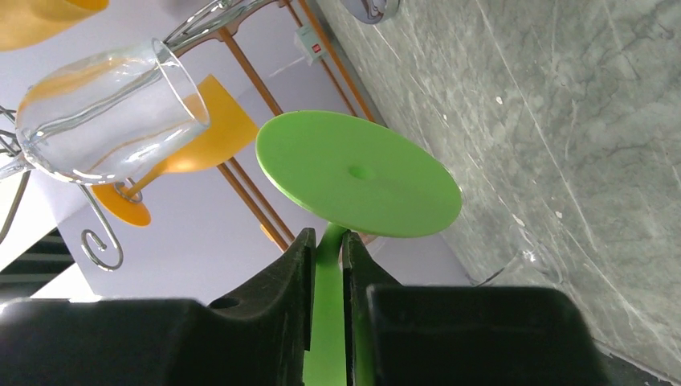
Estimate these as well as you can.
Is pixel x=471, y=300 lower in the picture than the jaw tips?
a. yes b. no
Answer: a. yes
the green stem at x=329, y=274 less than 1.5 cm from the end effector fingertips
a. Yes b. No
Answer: b. No
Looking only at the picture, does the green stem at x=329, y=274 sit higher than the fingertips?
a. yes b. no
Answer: b. no
